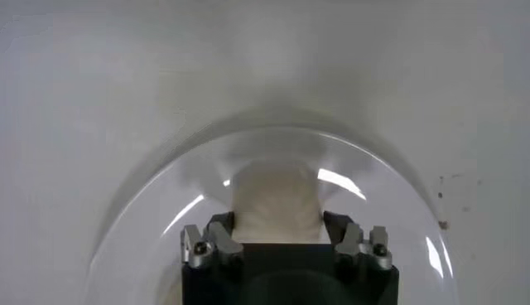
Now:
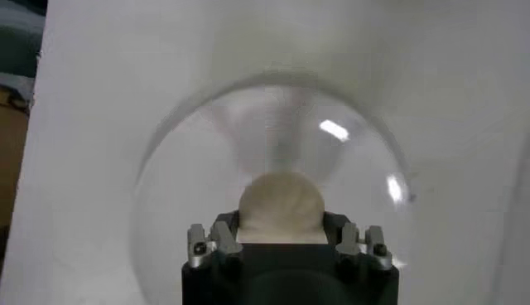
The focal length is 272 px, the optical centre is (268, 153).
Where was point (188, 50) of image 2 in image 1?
[128, 107]
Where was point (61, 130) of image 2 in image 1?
out of view
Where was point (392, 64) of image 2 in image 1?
[385, 60]
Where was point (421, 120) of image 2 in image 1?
[439, 119]
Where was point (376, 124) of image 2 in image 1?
[385, 138]
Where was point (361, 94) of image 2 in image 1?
[357, 107]
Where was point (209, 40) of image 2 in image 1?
[152, 88]
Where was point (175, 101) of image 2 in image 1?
[125, 173]
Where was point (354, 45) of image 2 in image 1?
[331, 49]
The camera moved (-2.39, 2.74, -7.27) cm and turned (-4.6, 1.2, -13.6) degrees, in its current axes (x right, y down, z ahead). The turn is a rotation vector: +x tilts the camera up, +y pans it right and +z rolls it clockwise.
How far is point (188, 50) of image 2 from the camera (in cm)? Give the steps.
In image 1: (128, 107)
Lens distortion: small
Without the rotation = (128, 107) rotated by (4.6, -1.2, 13.6) degrees = (135, 50)
Parallax in x = 135 - 188 = -53 px
Pixels from centre = 135 - 268 = -133 px
Depth = (focal length * move right - pixels from centre * move ahead) / parallax = (272 * (-2.39) - (-133) * (-7.27)) / (-53) = (-650.08 - 966.91) / (-53) = -1616.99 / (-53) = 30.5 cm
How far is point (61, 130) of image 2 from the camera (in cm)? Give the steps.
In image 1: out of view, so can't triangulate
Depth by eye: about 29.2 cm
